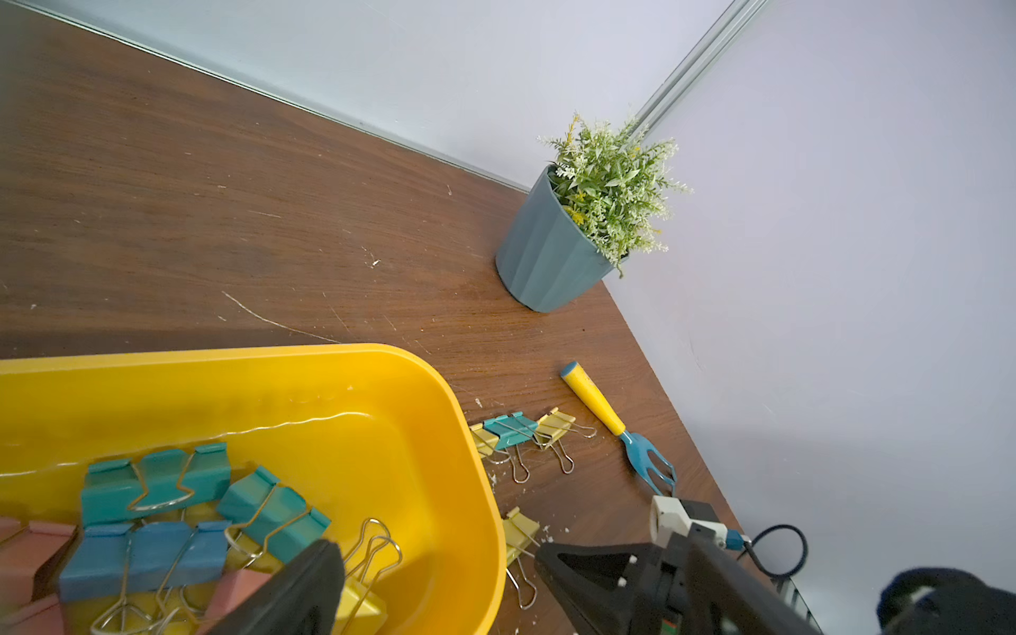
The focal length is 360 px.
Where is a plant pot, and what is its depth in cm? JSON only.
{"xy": [552, 265], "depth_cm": 39.7}
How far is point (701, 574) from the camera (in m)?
0.087
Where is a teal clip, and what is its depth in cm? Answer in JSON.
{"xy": [174, 479], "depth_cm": 17.7}
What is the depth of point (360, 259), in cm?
33.5
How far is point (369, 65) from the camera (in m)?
0.400
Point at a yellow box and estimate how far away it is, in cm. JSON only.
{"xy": [347, 415], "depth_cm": 25.3}
